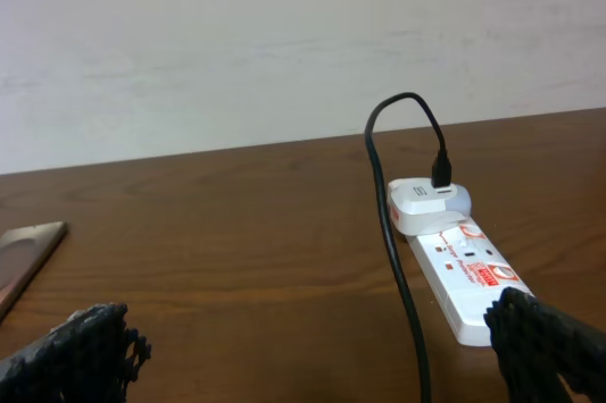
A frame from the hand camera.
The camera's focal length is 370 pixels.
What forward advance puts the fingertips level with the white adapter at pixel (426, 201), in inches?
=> roughly 9.0 in
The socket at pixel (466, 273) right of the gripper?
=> yes
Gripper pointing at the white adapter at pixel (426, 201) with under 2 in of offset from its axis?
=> no
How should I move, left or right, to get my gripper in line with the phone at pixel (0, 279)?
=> left
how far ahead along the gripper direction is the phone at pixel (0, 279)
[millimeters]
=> roughly 228 mm
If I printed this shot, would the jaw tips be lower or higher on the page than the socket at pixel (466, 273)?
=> lower
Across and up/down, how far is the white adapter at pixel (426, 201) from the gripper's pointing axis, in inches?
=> right: 4.5 in, down: 2.7 in
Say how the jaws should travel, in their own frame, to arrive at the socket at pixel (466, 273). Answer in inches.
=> right: 5.2 in, down: 4.1 in, forward: 6.7 in
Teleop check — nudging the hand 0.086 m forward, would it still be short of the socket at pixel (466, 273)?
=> yes
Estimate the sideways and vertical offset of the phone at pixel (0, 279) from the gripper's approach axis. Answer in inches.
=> left: 11.9 in, down: 6.2 in
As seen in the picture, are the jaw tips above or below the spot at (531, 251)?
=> below
